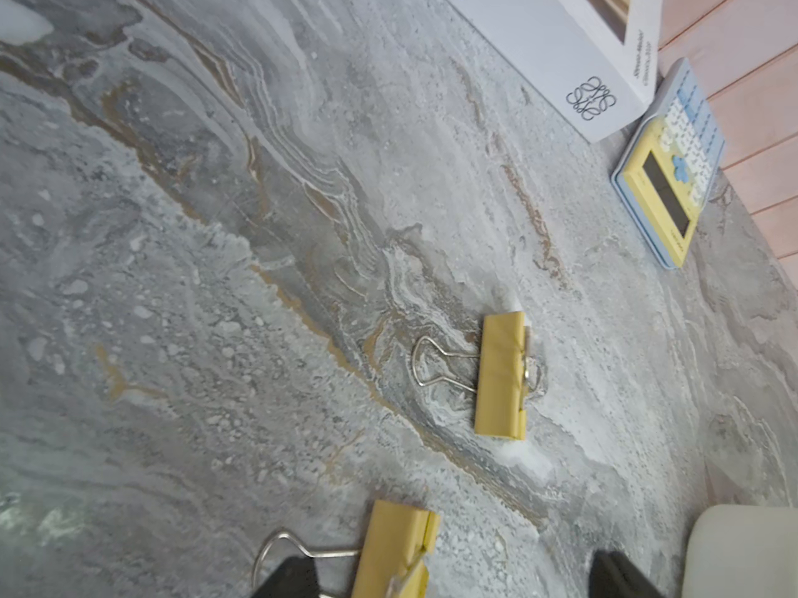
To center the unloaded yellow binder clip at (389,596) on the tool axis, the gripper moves 2.0 cm to the left and 4.1 cm down.
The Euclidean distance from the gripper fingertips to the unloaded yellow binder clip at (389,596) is 5.0 cm.
